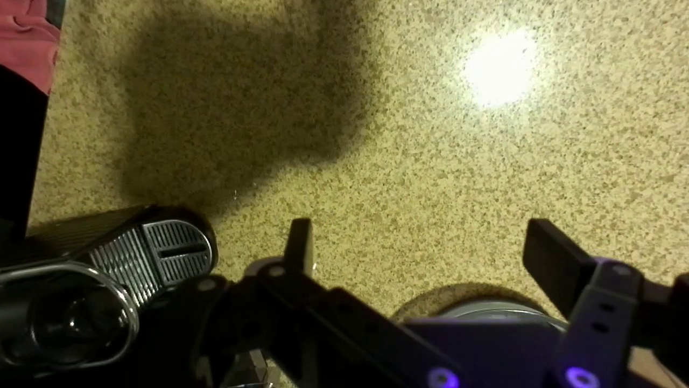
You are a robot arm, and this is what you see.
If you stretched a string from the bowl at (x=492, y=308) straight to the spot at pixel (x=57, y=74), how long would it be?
About 25.1 inches apart.
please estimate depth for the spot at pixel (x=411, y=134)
It's 19.1 inches away.
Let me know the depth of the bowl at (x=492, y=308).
That's 20.6 inches.
